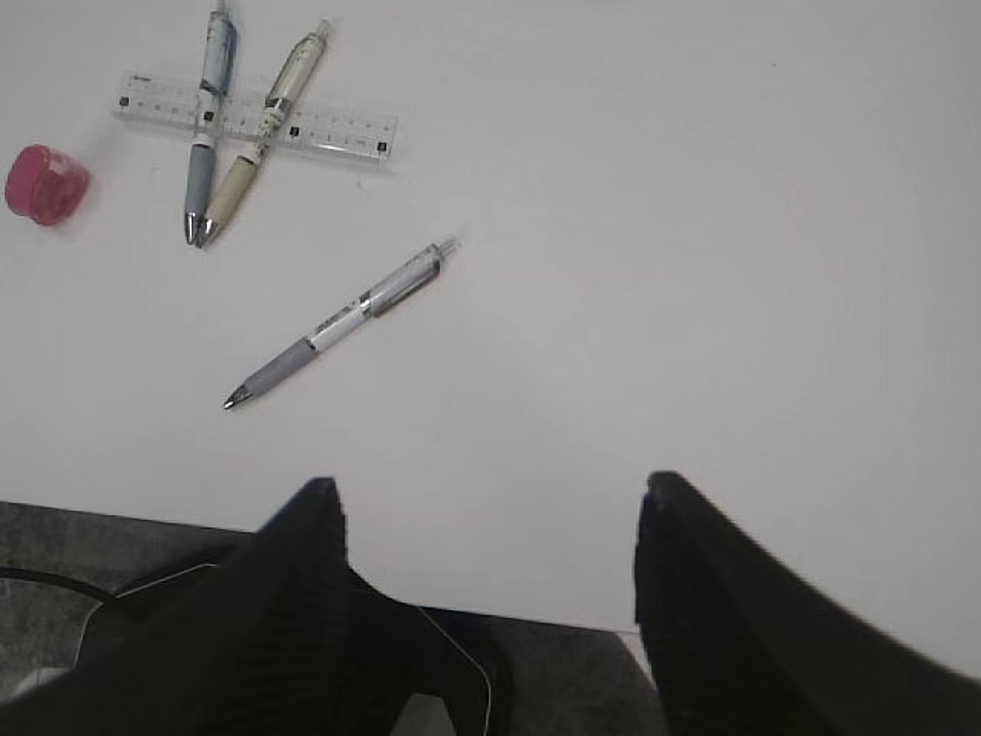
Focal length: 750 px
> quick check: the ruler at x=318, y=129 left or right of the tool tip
left
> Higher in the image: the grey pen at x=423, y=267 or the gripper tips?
the grey pen at x=423, y=267
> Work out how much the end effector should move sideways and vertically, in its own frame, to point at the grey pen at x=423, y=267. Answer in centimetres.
left 2.8cm, down 5.7cm
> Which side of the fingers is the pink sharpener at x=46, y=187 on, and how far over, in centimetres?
left 22.8cm
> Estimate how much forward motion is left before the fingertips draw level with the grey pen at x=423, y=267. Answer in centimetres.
27.9cm
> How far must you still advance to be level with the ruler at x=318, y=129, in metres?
0.331m
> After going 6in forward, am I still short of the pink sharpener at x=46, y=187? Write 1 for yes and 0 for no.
1
